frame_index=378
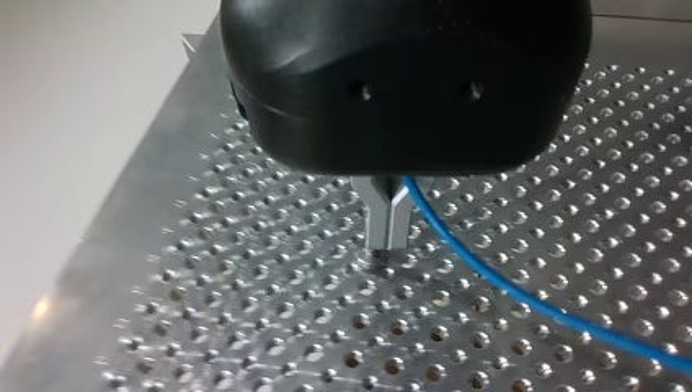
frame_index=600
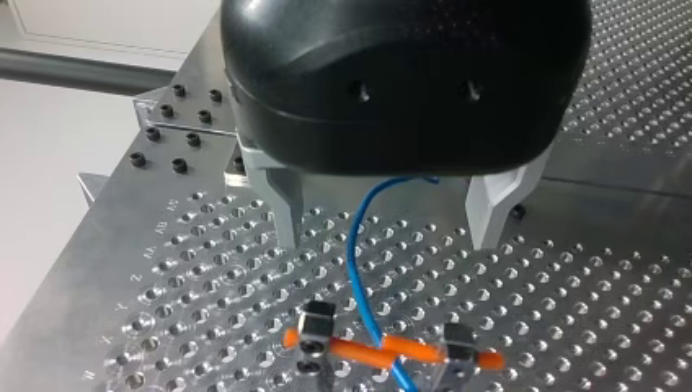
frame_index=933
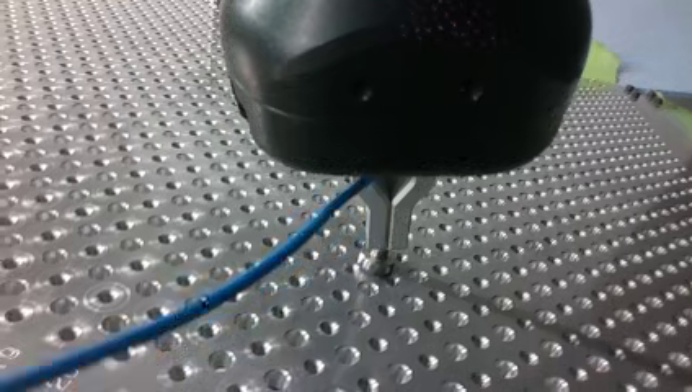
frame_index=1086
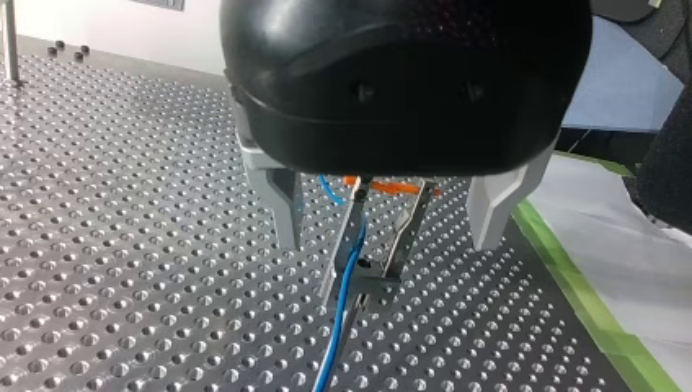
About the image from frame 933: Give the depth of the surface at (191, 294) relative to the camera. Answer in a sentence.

Measured from the camera, the surface at (191, 294) is 192 millimeters away.

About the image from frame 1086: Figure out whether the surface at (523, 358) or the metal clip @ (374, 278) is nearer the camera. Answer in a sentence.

Of the surface at (523, 358) and the metal clip @ (374, 278), the one nearer the lens is the metal clip @ (374, 278).

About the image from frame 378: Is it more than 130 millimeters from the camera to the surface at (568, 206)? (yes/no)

Yes

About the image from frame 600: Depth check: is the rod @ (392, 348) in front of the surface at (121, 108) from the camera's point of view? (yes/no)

Yes

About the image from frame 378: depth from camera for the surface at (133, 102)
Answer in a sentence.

Looking through the camera, the surface at (133, 102) is about 398 millimeters away.

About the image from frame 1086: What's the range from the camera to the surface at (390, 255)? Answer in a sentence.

Relative to the camera, the surface at (390, 255) sits at a depth of 202 millimeters.

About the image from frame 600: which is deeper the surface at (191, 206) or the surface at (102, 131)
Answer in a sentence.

Of the surface at (191, 206) and the surface at (102, 131), the one with the larger depth is the surface at (102, 131).

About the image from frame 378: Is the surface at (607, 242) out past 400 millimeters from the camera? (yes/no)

No

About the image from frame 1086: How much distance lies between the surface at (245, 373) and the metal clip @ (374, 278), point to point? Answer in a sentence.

Measured in 3D, the distance from the surface at (245, 373) to the metal clip @ (374, 278) is 136 millimeters.

